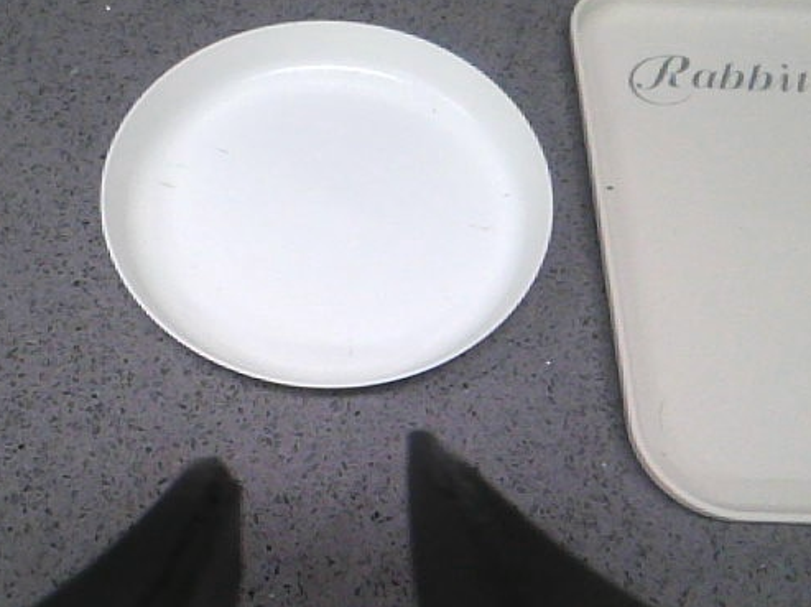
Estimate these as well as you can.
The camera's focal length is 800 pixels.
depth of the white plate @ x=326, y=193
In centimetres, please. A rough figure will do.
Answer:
Approximately 36 centimetres.
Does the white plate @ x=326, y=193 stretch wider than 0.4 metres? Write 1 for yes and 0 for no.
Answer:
0
